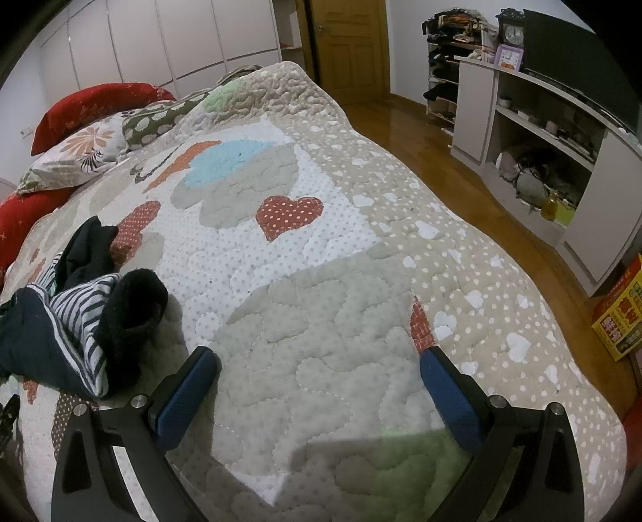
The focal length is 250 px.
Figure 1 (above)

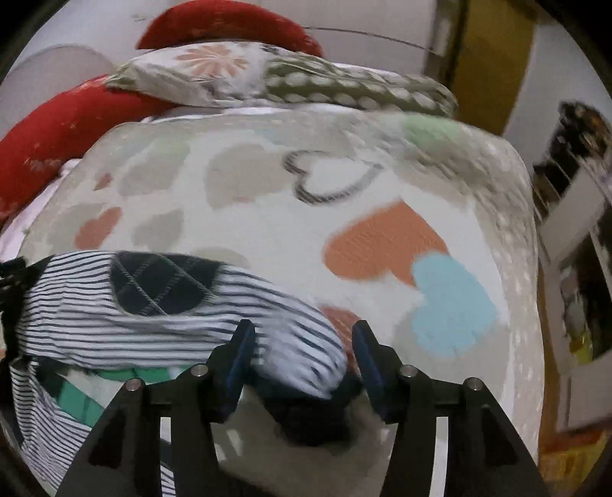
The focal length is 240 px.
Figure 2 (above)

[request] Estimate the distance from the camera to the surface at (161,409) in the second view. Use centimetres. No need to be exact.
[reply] Approx. 6cm.
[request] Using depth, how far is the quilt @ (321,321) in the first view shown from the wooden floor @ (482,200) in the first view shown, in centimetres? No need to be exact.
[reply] Approx. 126cm.
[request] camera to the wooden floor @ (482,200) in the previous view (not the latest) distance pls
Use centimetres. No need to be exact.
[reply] Approx. 98cm.
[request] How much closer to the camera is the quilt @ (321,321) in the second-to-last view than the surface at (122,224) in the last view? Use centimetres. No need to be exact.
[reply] 11cm.
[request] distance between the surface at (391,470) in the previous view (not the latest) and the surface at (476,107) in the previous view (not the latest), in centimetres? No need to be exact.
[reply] Approx. 151cm.
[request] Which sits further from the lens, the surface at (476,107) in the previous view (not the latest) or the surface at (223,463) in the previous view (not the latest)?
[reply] The surface at (476,107) in the previous view (not the latest).
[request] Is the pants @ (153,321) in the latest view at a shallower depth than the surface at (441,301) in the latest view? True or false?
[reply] True.
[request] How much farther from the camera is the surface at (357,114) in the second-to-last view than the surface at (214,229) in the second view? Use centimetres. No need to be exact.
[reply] 169cm.
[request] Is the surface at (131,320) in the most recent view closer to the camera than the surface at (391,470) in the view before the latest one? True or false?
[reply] False.
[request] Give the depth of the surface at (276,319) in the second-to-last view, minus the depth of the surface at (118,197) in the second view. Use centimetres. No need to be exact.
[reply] -14cm.
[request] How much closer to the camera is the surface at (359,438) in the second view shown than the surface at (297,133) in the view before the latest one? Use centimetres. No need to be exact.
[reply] 12cm.
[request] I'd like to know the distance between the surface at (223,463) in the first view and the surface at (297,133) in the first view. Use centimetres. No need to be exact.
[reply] Approx. 29cm.
